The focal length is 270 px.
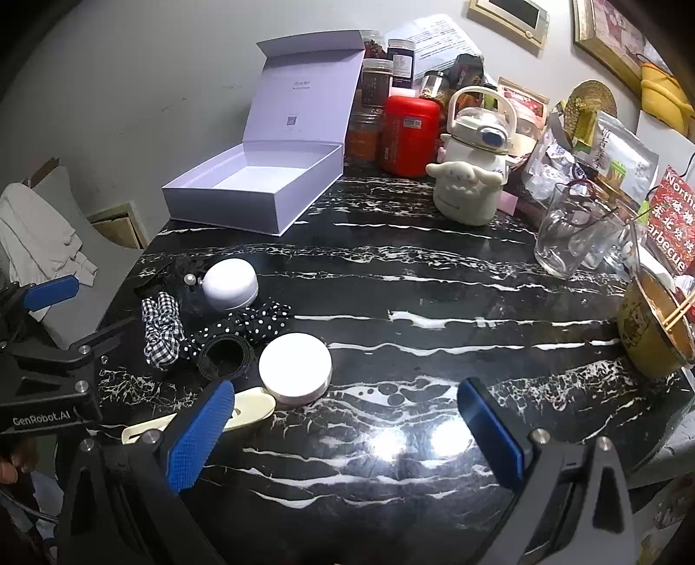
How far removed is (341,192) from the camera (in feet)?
1.308

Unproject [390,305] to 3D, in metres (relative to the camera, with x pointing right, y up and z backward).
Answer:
(0.042, -0.004, -0.241)

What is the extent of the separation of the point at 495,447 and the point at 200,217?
0.408 m

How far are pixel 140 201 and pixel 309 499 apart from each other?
996mm

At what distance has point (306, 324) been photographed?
225mm

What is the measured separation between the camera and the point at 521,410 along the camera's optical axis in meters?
0.167

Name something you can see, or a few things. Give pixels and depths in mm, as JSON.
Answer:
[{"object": "tabletop", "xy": [435, 304], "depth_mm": 243}, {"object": "clip", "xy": [243, 411], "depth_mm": 144}]

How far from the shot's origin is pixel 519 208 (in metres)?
0.385

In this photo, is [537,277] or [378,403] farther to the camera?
[537,277]

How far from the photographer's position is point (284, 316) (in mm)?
207

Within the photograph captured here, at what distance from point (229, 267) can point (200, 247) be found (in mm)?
121

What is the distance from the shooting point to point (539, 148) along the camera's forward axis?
11.52 inches

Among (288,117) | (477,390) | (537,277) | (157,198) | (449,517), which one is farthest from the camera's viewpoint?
(157,198)

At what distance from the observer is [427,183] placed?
44.3 centimetres

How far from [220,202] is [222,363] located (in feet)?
0.719

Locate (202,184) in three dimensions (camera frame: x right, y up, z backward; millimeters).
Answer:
(-254, 206, -395)

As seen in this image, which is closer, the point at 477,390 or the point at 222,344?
the point at 477,390

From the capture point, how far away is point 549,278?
0.912 feet
